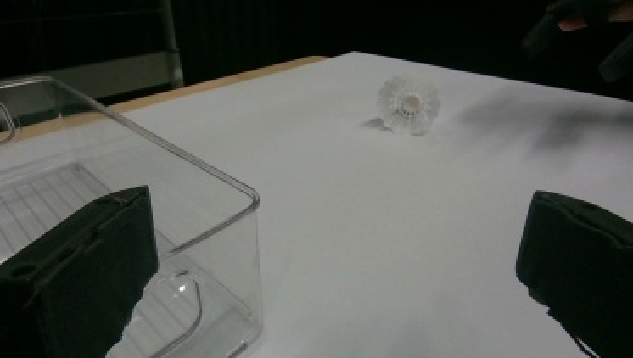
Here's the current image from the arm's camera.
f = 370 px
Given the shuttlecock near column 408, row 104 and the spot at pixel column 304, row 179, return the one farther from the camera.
Comparing how far the shuttlecock near column 408, row 104 and the spot at pixel column 304, row 179 are from the camera, the farther is the shuttlecock near column 408, row 104.
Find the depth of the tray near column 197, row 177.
Relative to the camera, the tray near column 197, row 177 sits at a depth of 6.5 inches.
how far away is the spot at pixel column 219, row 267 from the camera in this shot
Measured from the camera, the spot at pixel column 219, row 267 is 5.1 inches away.
